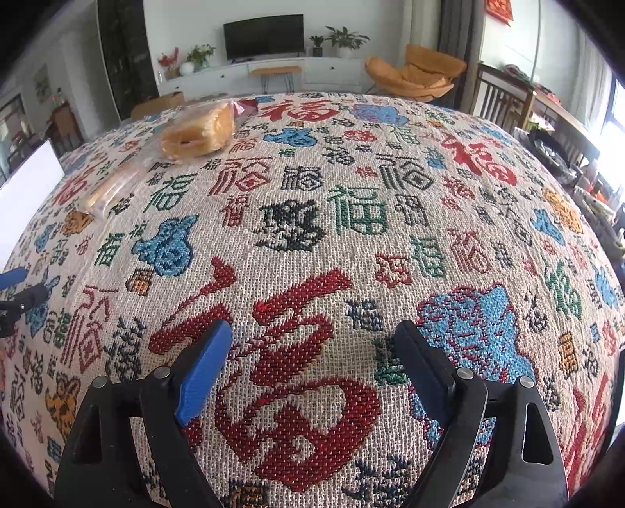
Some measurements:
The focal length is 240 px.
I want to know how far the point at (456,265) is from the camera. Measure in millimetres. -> 145 mm
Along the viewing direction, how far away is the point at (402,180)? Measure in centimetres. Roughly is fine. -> 21 cm
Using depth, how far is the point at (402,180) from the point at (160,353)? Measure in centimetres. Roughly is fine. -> 23 cm
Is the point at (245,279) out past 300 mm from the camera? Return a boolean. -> False
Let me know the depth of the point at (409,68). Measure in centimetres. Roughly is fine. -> 151 cm
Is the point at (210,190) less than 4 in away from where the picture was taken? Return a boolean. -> False
